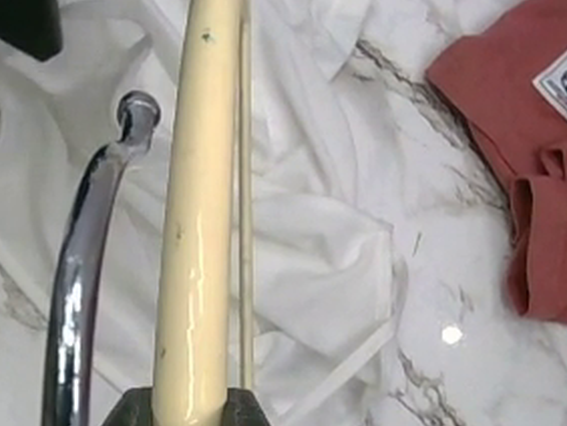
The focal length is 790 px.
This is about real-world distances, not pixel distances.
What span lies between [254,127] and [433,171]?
113mm

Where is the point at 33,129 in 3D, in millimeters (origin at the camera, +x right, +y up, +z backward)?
(-123, 41, -386)

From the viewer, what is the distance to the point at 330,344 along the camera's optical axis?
38.6 cm

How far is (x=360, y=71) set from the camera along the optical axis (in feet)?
1.480

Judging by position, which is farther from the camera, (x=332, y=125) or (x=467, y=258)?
(x=467, y=258)

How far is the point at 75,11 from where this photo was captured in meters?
0.381

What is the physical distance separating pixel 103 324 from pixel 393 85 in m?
0.208

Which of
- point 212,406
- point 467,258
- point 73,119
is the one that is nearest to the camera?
point 212,406

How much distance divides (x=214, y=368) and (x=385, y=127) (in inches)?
13.11

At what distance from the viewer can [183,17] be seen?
15.65 inches

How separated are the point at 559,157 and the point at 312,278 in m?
0.170

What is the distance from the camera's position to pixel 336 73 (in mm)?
442

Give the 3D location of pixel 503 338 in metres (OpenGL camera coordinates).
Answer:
(0.121, -0.070, -0.439)

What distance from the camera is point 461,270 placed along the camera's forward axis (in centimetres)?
44.1

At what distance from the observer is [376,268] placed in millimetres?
389

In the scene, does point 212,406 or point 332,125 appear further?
point 332,125

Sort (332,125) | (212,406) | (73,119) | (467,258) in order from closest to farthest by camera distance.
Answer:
(212,406)
(73,119)
(332,125)
(467,258)

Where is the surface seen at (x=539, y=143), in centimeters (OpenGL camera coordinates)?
(14.4, 3.8, -46.5)

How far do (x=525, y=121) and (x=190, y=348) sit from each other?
373 millimetres

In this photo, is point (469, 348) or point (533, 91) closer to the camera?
point (469, 348)

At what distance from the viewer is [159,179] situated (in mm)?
398

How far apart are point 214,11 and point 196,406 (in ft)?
0.280

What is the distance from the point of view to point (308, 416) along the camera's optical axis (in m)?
0.397
